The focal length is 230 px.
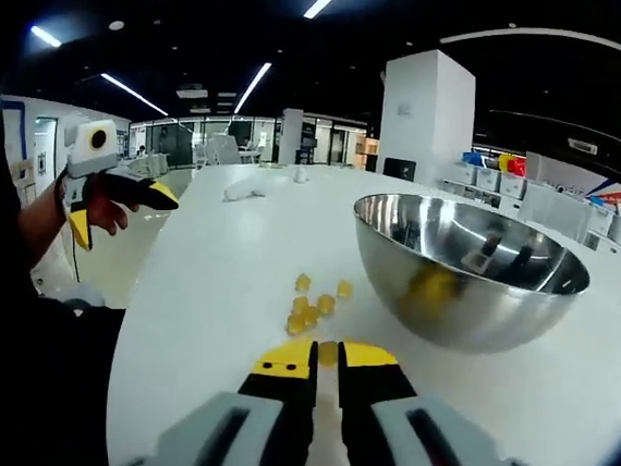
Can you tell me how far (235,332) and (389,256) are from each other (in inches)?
4.90

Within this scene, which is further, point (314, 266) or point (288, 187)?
point (288, 187)

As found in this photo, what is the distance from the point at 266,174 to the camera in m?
1.046

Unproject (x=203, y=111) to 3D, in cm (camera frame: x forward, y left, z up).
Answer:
(570.6, 331.2, 363.0)

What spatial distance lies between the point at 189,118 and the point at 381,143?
5755 millimetres

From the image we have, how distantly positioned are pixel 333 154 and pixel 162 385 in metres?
6.471

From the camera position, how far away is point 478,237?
0.181 meters

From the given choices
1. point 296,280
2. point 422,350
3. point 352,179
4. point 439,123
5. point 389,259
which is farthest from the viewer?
point 439,123

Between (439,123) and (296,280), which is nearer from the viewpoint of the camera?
(296,280)

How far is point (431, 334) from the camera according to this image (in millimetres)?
105

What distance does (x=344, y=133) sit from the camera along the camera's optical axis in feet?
19.338

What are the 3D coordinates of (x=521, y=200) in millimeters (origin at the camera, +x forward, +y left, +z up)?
(1541, -2072, 318)

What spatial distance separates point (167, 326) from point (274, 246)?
0.594 ft

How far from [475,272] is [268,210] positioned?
1.292ft

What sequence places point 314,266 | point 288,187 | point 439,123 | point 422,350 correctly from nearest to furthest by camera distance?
point 422,350 < point 314,266 < point 288,187 < point 439,123

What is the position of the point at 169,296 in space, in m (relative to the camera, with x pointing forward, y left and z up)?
(0.183, 0.135, -0.060)

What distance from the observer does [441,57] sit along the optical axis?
201.3cm

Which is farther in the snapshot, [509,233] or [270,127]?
[270,127]

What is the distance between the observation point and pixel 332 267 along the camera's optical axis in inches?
10.34

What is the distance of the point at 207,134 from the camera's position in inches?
237.56

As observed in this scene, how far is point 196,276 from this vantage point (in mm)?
221

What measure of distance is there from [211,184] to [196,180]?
156mm

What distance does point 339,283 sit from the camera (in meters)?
0.230
